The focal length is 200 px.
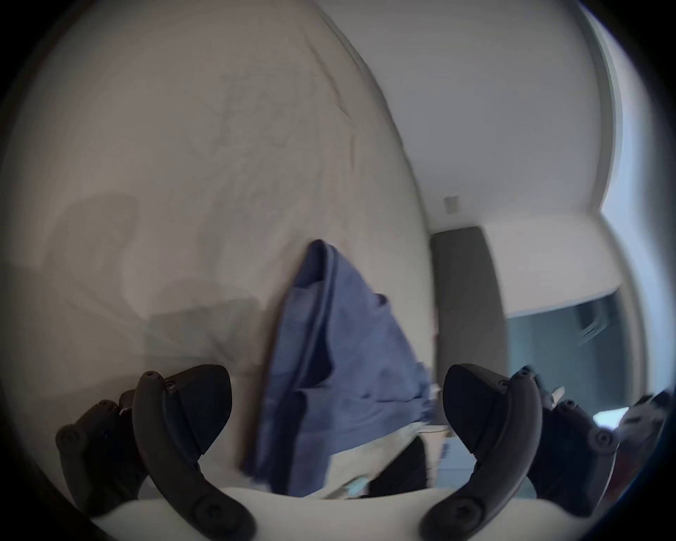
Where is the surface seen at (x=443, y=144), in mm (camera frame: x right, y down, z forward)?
(698, -846, 1035)

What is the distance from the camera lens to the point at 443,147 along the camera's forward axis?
3.462 ft

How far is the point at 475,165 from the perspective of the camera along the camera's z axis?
107.8 centimetres

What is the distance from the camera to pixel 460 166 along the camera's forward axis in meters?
1.128

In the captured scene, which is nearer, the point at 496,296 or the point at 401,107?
the point at 401,107

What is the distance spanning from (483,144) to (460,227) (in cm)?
72.4

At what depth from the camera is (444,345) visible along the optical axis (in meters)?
1.081

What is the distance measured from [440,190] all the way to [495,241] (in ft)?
2.012

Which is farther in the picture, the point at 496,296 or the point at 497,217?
the point at 497,217

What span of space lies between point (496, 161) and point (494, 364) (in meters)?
1.346

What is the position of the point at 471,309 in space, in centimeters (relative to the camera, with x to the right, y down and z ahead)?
(86.2, 24.7, 109.2)

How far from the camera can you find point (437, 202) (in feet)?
4.722

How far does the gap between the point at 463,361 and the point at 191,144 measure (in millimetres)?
1348

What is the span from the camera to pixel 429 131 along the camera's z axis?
0.992 meters

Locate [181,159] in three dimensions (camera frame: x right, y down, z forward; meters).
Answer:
(-0.082, -0.059, 0.072)

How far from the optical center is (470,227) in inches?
55.37

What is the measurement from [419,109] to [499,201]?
3.250ft

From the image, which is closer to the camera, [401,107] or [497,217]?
[401,107]

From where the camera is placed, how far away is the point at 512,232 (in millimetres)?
1199

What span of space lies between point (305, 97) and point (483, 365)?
1352mm

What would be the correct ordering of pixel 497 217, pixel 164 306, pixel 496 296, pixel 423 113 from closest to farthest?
pixel 164 306, pixel 423 113, pixel 496 296, pixel 497 217

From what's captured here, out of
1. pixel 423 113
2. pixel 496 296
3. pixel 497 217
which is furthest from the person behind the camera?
pixel 497 217

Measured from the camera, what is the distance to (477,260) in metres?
1.239
